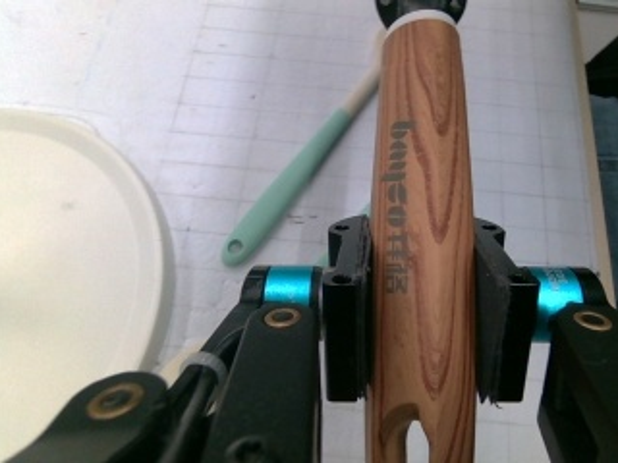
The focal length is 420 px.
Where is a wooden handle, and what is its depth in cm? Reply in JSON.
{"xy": [423, 381], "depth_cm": 8.0}
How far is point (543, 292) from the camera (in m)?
0.081
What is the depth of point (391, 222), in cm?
9.3
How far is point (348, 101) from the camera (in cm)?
24.3
